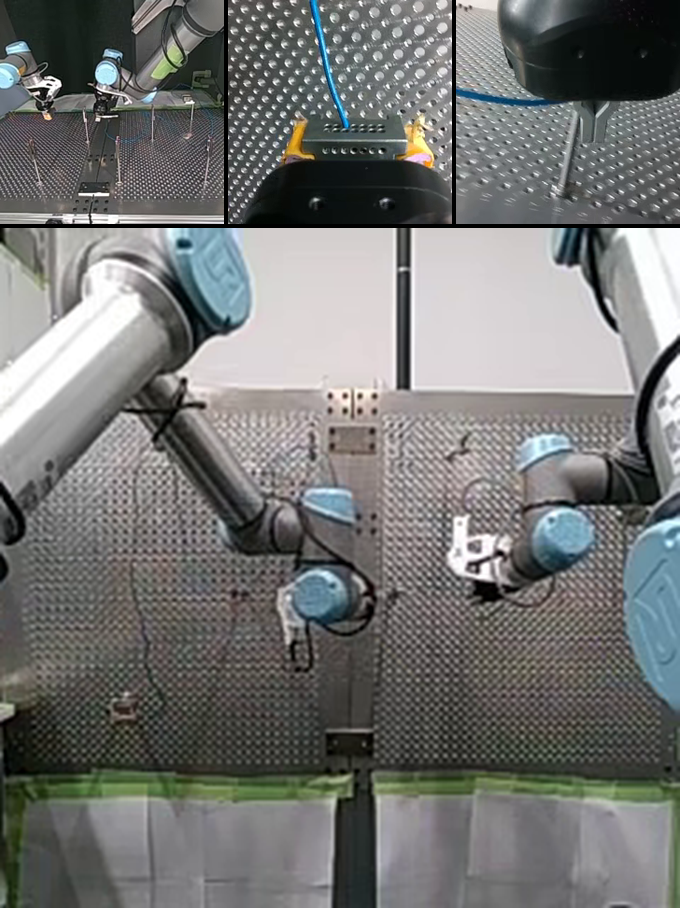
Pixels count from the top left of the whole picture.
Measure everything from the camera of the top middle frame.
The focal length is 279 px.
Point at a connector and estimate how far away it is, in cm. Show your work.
Location: (352, 144)
Edges: (299, 140), (405, 137)
Size in the image = √((405 - 299)² + (140 - 137)²) = 106 px
Real size ≈ 4.5 cm
Depth = focal length · real size / size in the image = 279 · 4.5 / 106 = 11.8 cm
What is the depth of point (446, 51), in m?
0.26
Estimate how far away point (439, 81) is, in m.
0.27
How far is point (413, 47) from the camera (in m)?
0.26
